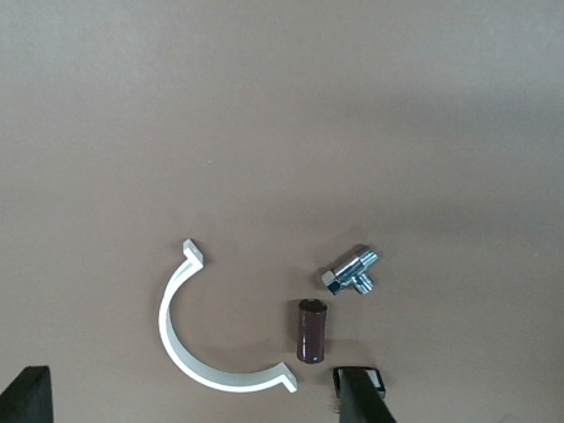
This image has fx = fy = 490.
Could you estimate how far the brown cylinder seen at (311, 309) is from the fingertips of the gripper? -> approx 0.349 m
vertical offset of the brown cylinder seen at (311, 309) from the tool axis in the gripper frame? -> The up/down offset of the brown cylinder seen at (311, 309) from the tool axis, in gripper coordinates, is 0.067 m down.
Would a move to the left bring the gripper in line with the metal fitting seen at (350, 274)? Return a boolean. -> False
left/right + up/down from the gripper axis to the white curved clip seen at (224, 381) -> It's 0.007 m to the right and 0.155 m down in the gripper's frame.
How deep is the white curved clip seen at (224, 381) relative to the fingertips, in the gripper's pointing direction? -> 0.355 m ahead.
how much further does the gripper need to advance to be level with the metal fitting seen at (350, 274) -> Roughly 0.321 m ahead of the tips.
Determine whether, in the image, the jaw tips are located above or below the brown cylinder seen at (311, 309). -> The jaw tips appear below the brown cylinder seen at (311, 309) in the image.
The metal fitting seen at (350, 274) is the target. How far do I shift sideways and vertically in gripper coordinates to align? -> The alignment correction needed for the metal fitting seen at (350, 274) in the end effector's frame is 0.133 m to the right and 0.029 m down.
